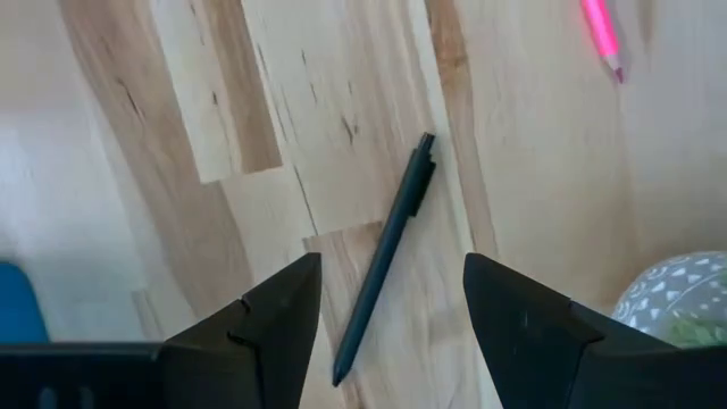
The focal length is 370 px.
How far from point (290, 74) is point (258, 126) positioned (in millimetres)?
31

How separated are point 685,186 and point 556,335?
193mm

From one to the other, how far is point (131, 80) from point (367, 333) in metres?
0.18

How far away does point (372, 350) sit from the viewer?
8.14 inches

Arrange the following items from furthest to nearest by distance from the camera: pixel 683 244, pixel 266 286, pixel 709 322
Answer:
pixel 683 244
pixel 709 322
pixel 266 286

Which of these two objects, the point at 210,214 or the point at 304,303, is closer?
the point at 304,303

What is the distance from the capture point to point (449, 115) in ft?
0.62

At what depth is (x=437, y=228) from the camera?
0.20 m

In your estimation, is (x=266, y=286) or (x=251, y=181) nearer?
(x=266, y=286)

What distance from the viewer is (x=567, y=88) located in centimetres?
18.9

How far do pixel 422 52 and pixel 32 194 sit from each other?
0.712 feet

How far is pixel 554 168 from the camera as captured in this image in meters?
0.19

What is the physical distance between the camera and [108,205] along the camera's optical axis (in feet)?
0.64

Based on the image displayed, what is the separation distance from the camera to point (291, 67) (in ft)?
0.61

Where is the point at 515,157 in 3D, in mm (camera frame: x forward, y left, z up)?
(193, -78, 27)

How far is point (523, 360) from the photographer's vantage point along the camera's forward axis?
7.7 centimetres

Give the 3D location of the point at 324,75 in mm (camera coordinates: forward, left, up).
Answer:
(186, 21, 67)

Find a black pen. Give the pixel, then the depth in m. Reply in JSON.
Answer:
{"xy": [385, 260], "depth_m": 0.195}
